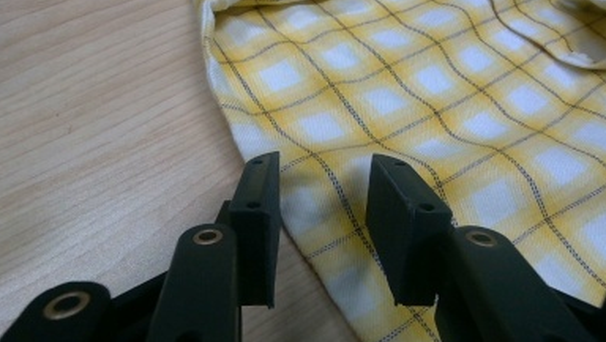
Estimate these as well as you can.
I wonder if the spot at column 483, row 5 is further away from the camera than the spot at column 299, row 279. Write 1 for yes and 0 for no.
1
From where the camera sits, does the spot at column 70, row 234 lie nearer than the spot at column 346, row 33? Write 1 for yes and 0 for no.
1
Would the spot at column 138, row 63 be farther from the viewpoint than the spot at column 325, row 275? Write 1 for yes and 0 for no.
1
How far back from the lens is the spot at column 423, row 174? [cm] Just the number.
10.8
